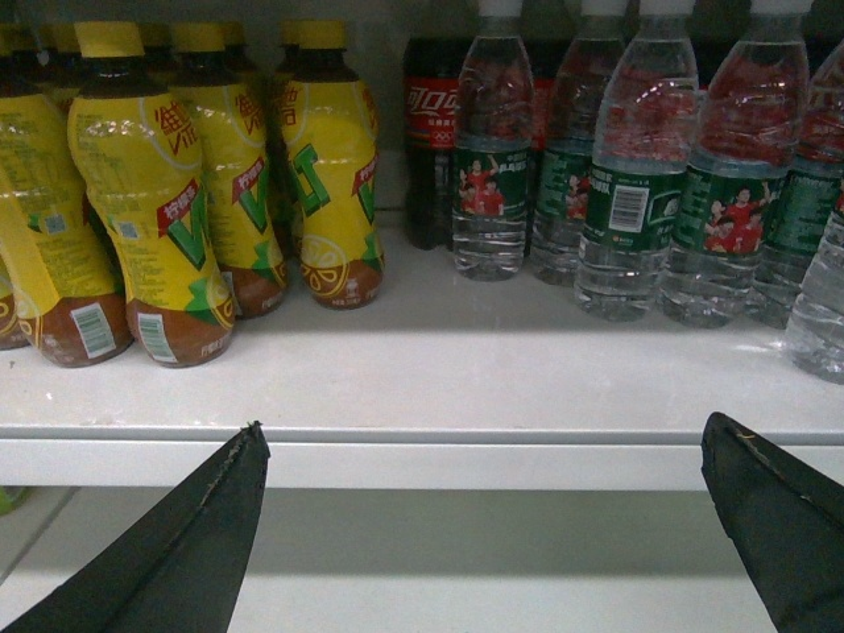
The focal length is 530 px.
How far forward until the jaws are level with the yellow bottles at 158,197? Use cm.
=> Still 22.0 cm.
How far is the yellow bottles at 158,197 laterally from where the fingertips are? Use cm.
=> Estimate: 16.2 cm left.
